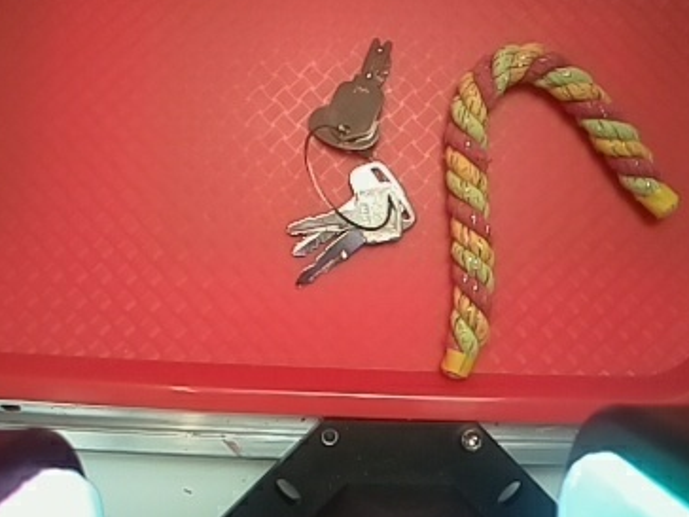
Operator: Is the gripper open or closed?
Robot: Open.
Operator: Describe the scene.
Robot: A bunch of keys on a wire ring and a bent, multicoloured twisted rope with yellow ends lie on a textured red surface with a raised edge. Below the edge are a metal rail and part of a black mount with screws. Dark, rounded gripper parts show at the lower left and right corners.
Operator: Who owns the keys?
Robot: Can't tell from the photo.
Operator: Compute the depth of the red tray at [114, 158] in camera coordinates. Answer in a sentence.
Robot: The estimated depth of the red tray at [114, 158] from the camera is 28.6 centimetres.
